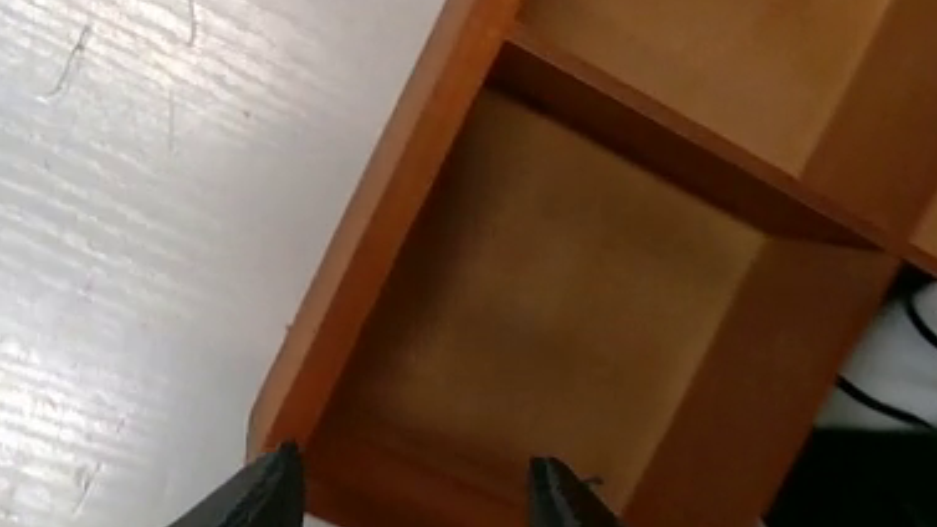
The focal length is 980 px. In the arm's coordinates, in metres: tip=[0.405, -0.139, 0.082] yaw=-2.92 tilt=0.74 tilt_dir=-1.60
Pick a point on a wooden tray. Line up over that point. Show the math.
Wooden tray: at (794, 28)
Going straight down, the gripper lands at: (360, 390)
Gap right in the picture ≈ 0.094 m
Gap up in the picture ≈ 0.078 m
Picture right, in the arm's axes = (cos(yaw), sin(yaw)) = (cos(-2.92), sin(-2.92)) = (-0.976, -0.220)
Picture up, in the arm's axes = (-sin(yaw), cos(yaw)) = (0.220, -0.976)
Move = gap right × picture right + gap up × picture up = 0.094 × (-0.976, -0.220) + 0.078 × (0.220, -0.976) = (-0.075, -0.097) m
New position = tip + move = (0.405, -0.139) + (-0.075, -0.097) = (0.330, -0.236) m
Distance to move = √((-0.075)² + (-0.097)²) = 0.123 m
Lined up to begin with (within 0.02 m)? 0.123 ≥ 0.02, so no
